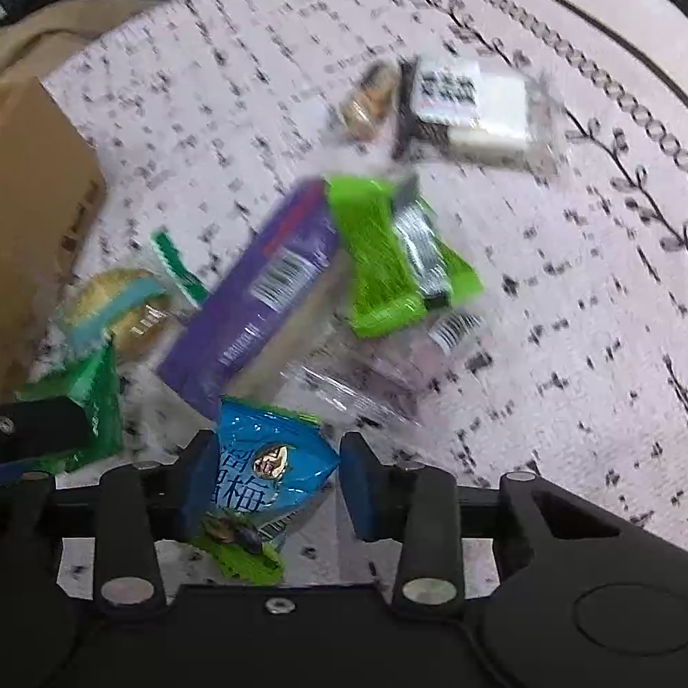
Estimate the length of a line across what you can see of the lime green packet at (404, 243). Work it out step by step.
Actual size ≈ 4.7 cm
Opposite edges: (394, 185), (418, 321)
Apparent size = sqrt((418 - 394)^2 + (321 - 185)^2) = 138 px
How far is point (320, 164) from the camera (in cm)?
24.3
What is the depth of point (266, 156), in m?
0.260
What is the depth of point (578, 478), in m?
0.147
